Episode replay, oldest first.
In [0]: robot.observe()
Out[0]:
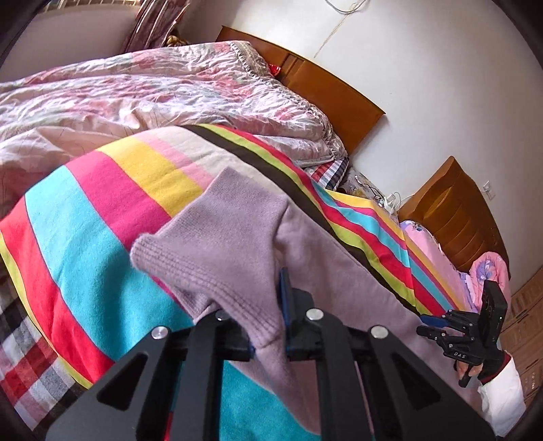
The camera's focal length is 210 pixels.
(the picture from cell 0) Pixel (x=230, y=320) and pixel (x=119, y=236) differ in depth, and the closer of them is pixel (x=230, y=320).
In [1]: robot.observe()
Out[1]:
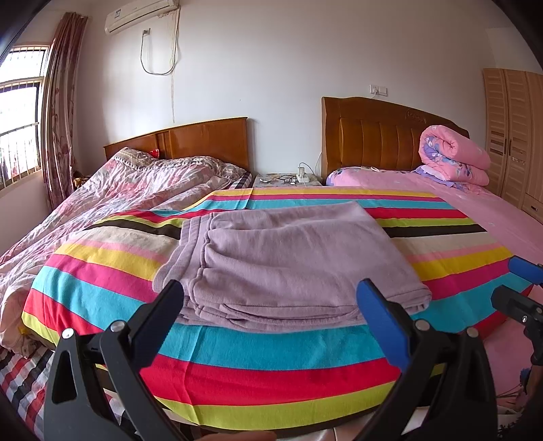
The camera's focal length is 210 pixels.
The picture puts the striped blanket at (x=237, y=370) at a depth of 17.8 cm.
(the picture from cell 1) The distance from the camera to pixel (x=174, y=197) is 104.7 cm.
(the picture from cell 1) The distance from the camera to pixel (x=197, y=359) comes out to 18.6 cm.
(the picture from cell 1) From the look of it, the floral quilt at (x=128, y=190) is 130.0 cm from the camera.
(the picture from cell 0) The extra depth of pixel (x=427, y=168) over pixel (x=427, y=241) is 18.6 cm.
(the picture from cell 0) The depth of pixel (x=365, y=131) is 131.8 cm.
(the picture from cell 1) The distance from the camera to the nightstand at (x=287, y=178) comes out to 160.0 cm.
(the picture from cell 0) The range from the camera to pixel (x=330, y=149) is 124.1 cm.
